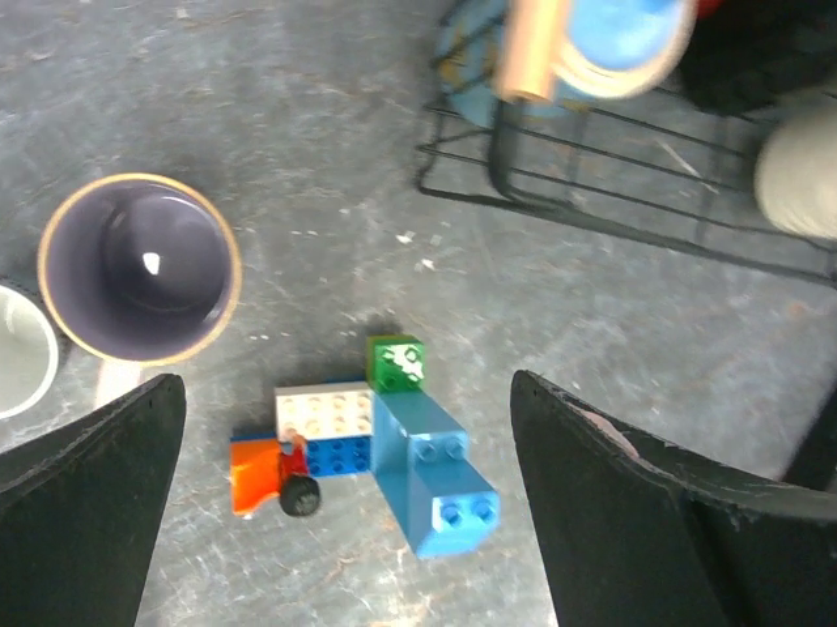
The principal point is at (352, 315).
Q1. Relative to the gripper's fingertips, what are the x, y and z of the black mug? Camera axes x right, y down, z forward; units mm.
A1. (-134, -51, 206)

